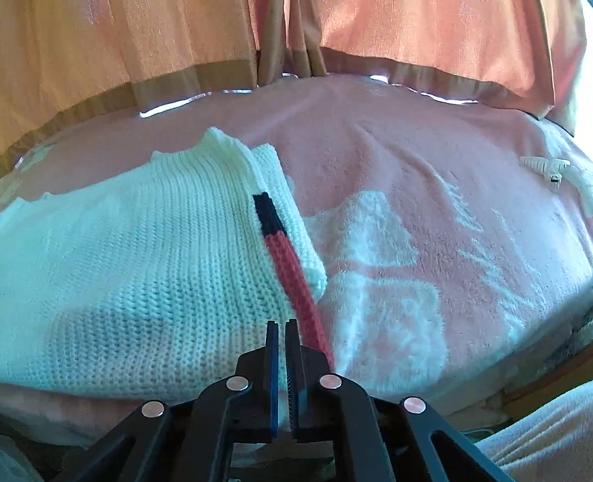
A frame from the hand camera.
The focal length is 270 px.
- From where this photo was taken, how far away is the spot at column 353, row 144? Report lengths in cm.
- around 32.6 cm
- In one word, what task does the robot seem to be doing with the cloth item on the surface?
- Folding
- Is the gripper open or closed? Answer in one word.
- Closed
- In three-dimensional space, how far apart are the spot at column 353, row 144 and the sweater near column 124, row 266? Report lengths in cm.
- around 29.2 cm
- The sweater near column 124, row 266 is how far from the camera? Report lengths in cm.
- around 15.6 cm
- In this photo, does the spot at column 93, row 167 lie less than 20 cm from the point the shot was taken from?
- no
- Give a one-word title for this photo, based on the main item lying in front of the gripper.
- Knitwear
